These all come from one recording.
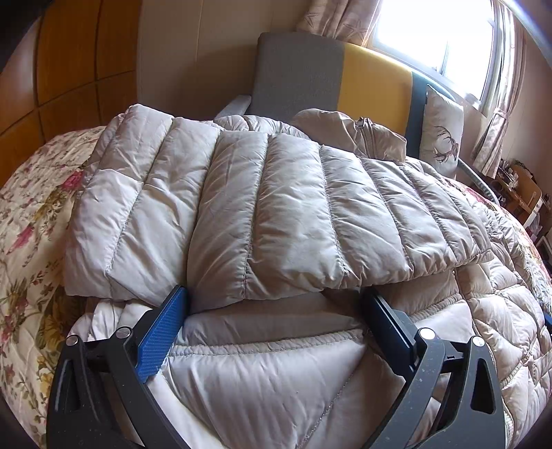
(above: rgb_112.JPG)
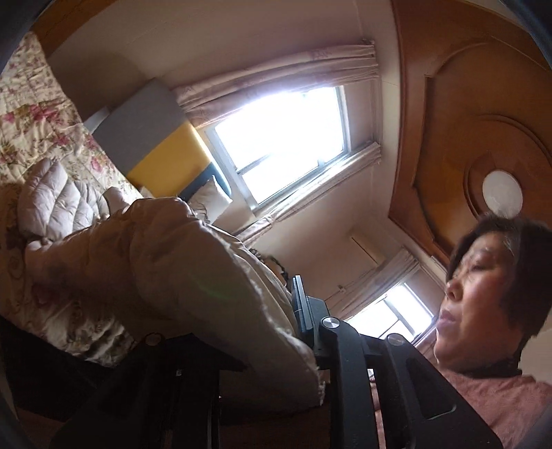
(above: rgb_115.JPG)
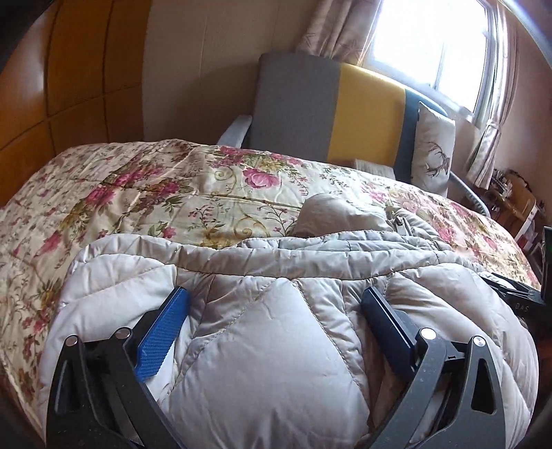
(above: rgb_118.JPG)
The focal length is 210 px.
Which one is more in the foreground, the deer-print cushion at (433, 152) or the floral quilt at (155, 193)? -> The floral quilt, I think.
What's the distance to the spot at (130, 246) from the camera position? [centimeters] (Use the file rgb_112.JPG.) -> 8.9 centimetres, roughly.
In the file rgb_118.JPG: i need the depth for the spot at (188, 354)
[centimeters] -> Looks like 8.7 centimetres.
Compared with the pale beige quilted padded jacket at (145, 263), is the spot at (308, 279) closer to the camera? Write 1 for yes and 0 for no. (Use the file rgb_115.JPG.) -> 0
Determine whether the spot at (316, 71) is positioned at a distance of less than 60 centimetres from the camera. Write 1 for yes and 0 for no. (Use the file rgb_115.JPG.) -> 0
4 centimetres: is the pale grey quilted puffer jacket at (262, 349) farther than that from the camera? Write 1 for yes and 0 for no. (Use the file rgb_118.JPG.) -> 1
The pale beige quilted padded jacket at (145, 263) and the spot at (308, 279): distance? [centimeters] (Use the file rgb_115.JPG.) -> Best guess: 359.6 centimetres.
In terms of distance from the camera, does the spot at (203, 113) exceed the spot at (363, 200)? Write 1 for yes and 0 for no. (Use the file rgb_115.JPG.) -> 0
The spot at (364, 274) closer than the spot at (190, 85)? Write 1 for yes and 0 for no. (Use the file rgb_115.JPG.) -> 0
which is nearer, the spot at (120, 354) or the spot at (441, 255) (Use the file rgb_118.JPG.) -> The spot at (120, 354) is nearer.
